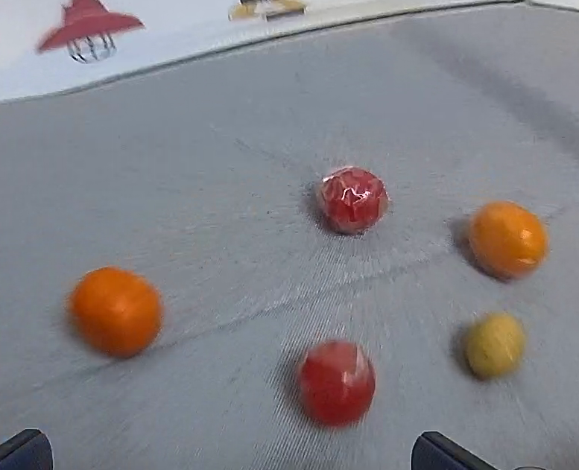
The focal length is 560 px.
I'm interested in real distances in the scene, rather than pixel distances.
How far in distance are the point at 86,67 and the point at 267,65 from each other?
0.12m

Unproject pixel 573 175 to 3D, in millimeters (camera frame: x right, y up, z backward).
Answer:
(176, 41, -311)

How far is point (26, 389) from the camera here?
0.20 metres

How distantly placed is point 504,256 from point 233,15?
0.872ft

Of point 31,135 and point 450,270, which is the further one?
point 31,135

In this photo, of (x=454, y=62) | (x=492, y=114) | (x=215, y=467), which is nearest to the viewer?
(x=215, y=467)

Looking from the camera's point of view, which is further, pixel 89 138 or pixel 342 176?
pixel 89 138

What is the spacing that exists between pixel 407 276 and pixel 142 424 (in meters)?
0.14

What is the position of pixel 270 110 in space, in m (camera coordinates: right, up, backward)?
(-0.010, 0.074, -0.324)

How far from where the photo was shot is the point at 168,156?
0.29 metres

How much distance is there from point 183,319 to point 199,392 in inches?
1.37

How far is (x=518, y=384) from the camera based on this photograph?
221 mm

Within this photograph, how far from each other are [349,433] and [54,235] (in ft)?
0.54

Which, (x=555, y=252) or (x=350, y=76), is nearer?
(x=555, y=252)

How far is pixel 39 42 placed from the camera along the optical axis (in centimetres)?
36.1

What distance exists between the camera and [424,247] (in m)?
0.27

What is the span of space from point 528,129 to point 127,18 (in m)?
0.29

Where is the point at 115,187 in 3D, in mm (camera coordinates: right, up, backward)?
(-90, 26, -277)

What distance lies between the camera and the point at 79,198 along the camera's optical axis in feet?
0.89

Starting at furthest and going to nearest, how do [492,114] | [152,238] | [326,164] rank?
[492,114]
[326,164]
[152,238]

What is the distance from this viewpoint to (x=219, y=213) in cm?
27.0

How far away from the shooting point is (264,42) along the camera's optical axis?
0.37 m

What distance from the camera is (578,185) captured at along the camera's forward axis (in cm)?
30.6
